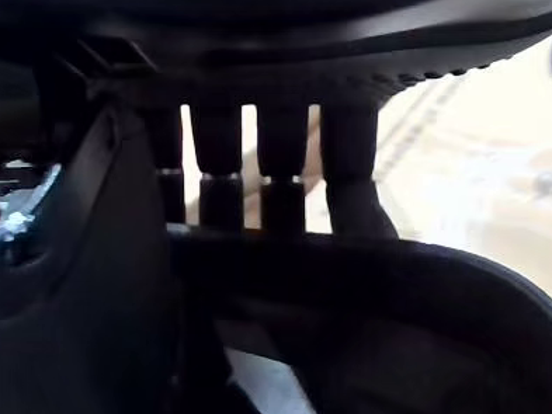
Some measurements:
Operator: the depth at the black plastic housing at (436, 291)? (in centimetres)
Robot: 10.6 cm.
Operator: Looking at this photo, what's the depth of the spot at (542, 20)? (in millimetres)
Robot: 67 mm.
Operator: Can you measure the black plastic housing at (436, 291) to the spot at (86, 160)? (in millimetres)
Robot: 83 mm.
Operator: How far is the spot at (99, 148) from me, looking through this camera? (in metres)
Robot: 0.063 m.
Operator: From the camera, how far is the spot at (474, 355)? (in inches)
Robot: 4.3 in.
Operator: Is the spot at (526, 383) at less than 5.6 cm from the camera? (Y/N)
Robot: N.
